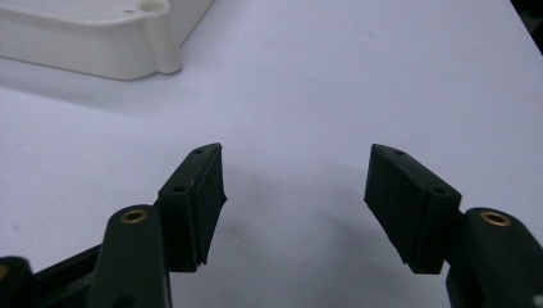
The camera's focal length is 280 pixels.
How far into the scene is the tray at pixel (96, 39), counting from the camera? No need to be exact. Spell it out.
thirteen centimetres
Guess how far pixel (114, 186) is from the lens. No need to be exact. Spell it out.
twelve centimetres
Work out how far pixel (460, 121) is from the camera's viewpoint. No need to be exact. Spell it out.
sixteen centimetres
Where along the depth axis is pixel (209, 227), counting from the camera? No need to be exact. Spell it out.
eight centimetres
